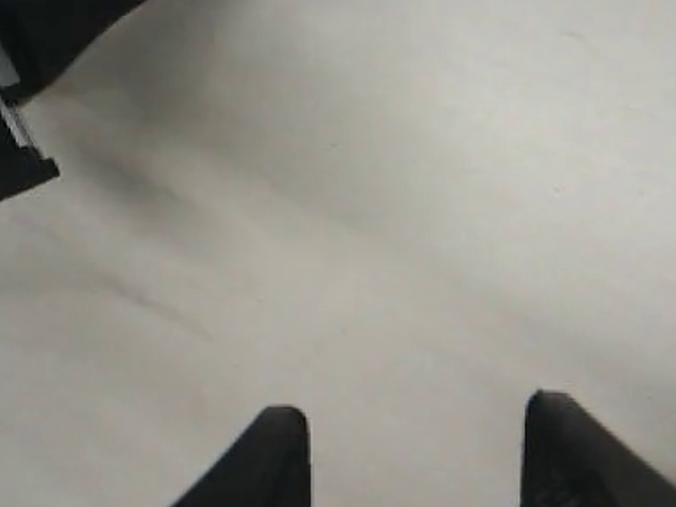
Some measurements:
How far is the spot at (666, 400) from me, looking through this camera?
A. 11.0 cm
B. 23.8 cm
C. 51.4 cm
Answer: B.
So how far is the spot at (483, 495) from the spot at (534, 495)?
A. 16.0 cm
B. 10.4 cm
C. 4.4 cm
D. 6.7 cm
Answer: A.
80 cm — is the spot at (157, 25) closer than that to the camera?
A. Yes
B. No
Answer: A.
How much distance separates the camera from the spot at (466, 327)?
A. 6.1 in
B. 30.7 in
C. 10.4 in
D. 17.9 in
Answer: C.
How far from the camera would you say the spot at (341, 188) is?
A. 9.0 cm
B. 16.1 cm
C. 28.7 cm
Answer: C.
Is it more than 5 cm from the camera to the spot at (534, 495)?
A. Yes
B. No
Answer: A.
